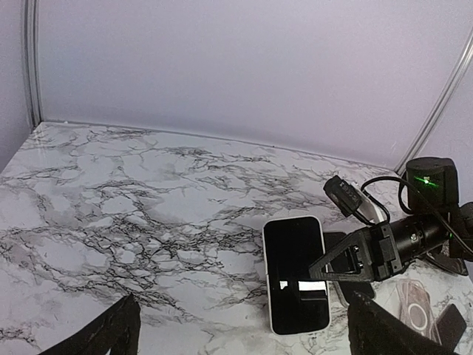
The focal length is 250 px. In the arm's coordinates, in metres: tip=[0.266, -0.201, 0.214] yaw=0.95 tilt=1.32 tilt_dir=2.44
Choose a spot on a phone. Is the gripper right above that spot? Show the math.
Phone: at (293, 240)
Where the gripper would land: below the image
Error right in the image ≈ 0.107 m
Error up in the image ≈ 0.156 m
Image right, in the arm's axes = (cos(yaw), sin(yaw)) = (cos(0.95), sin(0.95)) = (0.582, 0.813)
Image up, in the arm's axes = (-sin(yaw), cos(yaw)) = (-0.813, 0.582)
Move = error right * image right + error up * image up = 0.107 * (0.582, 0.813) + 0.156 * (-0.813, 0.582) = (-0.065, 0.178) m
Target = tip + move = (0.266, -0.201) + (-0.065, 0.178) = (0.201, -0.023) m
Distance to move = sqrt((-0.065)^2 + 0.178^2) = 0.189 m
Lined up (within 0.02 m)? 0.189 >= 0.02, so no
